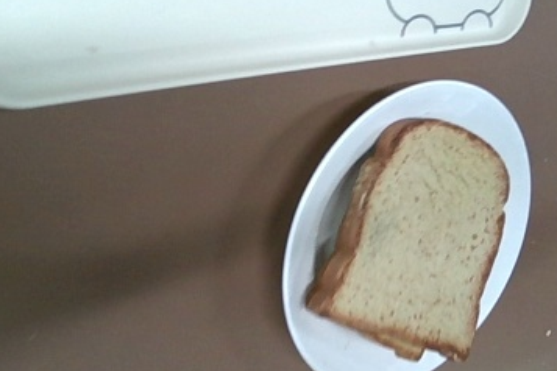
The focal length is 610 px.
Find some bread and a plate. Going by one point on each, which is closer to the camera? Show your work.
Bread: at (404, 275), depth ≈ 37.4 cm
Plate: at (348, 360), depth ≈ 41.7 cm
Compare the depths: 37.4 < 41.7
Closer: bread
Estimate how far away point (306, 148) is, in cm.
37.3
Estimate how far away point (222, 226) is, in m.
0.353
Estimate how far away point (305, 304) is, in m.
0.381
